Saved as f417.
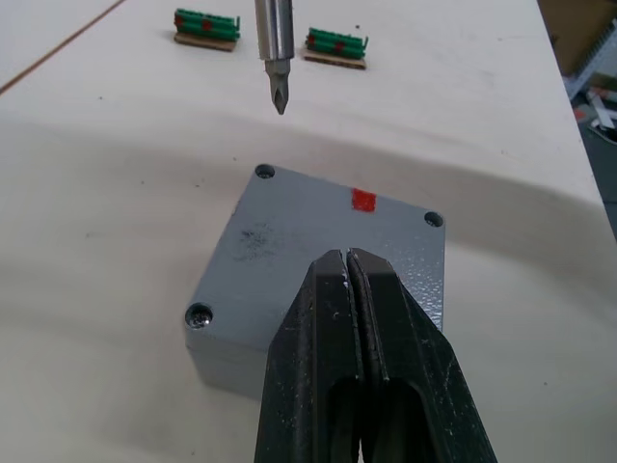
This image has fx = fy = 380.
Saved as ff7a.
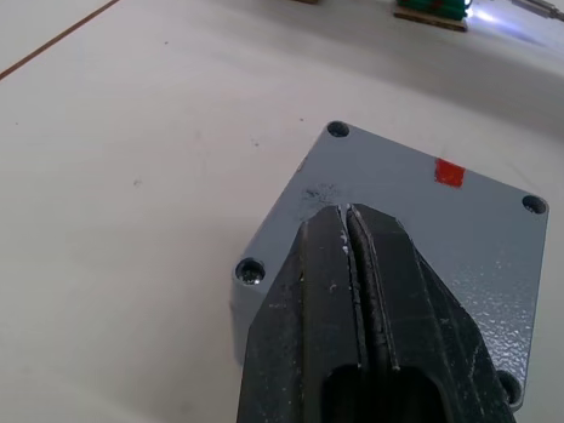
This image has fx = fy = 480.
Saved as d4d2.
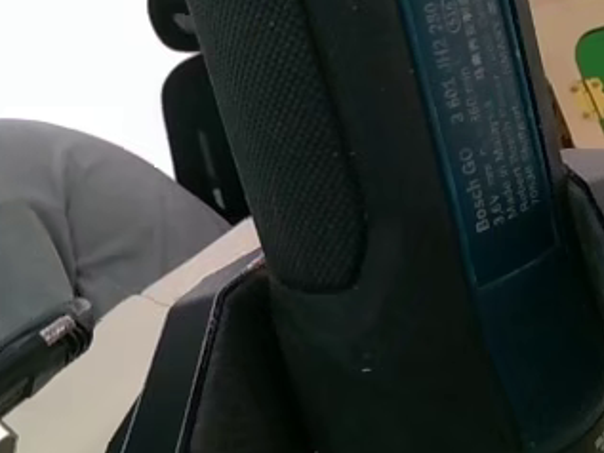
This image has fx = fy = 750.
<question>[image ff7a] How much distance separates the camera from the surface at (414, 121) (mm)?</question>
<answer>245</answer>
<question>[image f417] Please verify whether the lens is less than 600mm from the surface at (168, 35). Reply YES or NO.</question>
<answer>YES</answer>
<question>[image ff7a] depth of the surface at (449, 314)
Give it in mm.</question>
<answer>65</answer>
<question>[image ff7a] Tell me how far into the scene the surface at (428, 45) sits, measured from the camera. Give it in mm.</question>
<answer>289</answer>
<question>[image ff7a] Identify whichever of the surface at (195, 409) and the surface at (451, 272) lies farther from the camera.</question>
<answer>surface at (195, 409)</answer>
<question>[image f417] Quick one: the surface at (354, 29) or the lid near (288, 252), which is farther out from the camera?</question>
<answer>surface at (354, 29)</answer>
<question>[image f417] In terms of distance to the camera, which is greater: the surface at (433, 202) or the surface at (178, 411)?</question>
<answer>surface at (433, 202)</answer>
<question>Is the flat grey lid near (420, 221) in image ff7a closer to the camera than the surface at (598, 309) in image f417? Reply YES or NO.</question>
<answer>YES</answer>
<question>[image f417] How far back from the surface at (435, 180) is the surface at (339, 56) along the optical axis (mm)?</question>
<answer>62</answer>
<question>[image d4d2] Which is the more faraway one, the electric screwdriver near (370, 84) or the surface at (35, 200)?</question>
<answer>surface at (35, 200)</answer>
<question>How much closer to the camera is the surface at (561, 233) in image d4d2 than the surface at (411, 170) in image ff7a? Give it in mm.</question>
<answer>81</answer>
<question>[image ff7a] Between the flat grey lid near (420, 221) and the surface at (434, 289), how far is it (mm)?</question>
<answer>71</answer>
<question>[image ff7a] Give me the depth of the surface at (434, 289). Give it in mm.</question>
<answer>68</answer>
